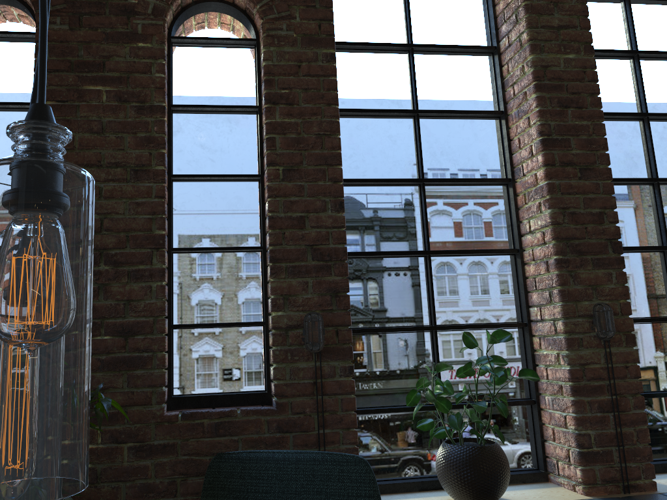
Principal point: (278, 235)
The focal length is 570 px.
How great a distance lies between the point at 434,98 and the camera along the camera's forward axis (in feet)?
9.22

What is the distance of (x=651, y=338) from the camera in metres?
2.72

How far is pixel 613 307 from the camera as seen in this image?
7.92ft

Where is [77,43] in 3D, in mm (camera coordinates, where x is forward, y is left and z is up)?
(2342, 823, 781)

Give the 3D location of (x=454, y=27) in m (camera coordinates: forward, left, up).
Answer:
(2.89, -0.88, 1.05)

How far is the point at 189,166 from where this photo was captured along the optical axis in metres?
2.45

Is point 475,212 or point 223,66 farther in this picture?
point 475,212

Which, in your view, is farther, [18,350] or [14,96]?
[14,96]

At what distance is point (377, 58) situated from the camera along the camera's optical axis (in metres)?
2.81

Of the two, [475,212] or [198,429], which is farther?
[475,212]

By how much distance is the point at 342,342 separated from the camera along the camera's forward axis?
224cm

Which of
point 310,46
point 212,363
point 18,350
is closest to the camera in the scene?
point 18,350

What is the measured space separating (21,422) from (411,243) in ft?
8.00

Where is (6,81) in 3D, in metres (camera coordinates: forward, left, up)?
(2.41, 1.14, 0.64)

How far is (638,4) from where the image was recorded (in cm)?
306

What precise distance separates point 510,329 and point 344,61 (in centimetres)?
149

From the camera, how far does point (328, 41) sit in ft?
8.11

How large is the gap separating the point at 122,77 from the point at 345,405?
1578 mm

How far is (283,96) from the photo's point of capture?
240cm

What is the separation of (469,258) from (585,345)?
60cm

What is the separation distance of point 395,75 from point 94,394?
6.55 ft

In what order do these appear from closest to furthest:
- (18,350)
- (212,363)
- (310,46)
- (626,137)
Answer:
1. (18,350)
2. (212,363)
3. (310,46)
4. (626,137)

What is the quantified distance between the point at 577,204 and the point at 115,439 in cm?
211
